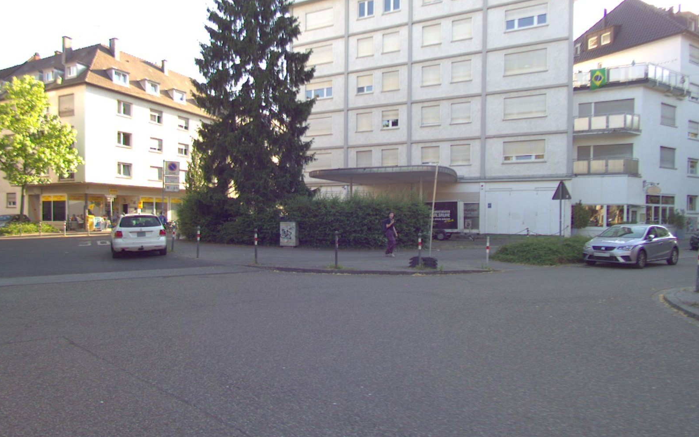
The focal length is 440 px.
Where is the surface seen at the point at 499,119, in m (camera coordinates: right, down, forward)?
(10.21, -6.56, 30.77)

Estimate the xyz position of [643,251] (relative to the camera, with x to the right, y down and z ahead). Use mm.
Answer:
(9539, 1032, 15018)

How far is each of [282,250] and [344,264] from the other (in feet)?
16.9

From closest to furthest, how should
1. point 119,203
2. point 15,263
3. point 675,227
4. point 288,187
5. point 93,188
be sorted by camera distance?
point 15,263 < point 288,187 < point 675,227 < point 93,188 < point 119,203

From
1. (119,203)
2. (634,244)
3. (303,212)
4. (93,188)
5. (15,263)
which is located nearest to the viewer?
(15,263)

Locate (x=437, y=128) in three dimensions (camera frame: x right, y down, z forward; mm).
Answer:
(6360, -6381, 32481)

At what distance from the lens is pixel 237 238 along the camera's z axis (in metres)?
20.3

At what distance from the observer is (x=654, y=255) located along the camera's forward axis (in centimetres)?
1569

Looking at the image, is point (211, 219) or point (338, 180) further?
point (338, 180)

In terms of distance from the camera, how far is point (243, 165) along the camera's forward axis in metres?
20.3

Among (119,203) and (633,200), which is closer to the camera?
(633,200)

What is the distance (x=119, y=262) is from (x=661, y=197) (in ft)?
115

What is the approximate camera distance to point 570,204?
2902 cm

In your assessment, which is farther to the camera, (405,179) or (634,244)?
(405,179)

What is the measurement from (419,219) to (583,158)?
61.1 feet

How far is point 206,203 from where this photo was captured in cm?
2127

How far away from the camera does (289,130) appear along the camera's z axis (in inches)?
826

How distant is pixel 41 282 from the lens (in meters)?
9.40

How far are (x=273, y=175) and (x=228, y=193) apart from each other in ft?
7.98

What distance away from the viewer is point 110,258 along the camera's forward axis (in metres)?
13.2

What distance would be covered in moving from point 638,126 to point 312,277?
1158 inches

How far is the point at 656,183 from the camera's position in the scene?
3200 centimetres

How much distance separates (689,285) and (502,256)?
662 centimetres
